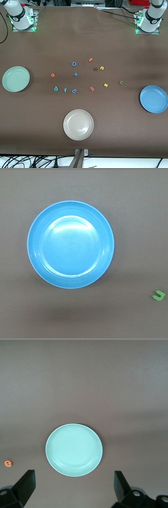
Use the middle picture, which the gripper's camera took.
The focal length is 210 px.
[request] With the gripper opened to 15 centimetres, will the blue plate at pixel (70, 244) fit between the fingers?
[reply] no
